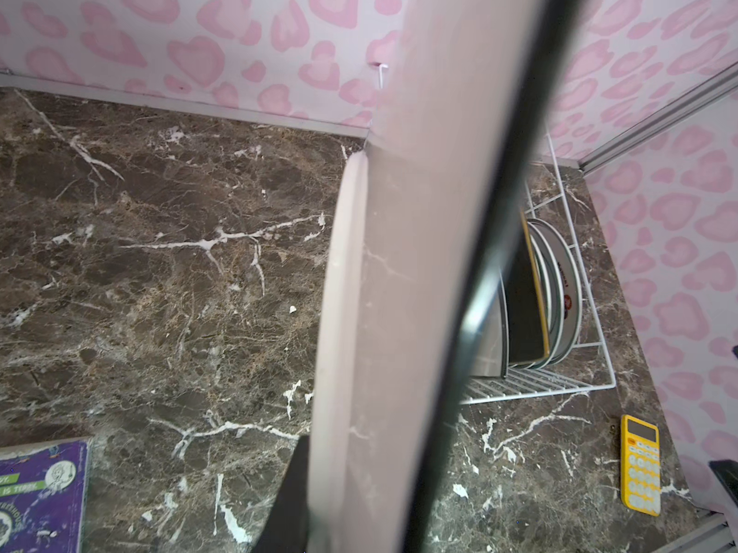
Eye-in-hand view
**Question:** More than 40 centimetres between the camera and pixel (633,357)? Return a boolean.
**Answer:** true

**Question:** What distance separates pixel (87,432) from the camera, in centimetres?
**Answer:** 29.5 centimetres

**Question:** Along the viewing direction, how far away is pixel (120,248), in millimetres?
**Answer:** 351 millimetres

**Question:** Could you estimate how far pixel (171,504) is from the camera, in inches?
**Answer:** 12.3 inches

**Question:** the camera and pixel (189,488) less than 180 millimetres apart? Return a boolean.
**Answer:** false

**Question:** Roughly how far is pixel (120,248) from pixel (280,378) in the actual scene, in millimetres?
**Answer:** 253 millimetres

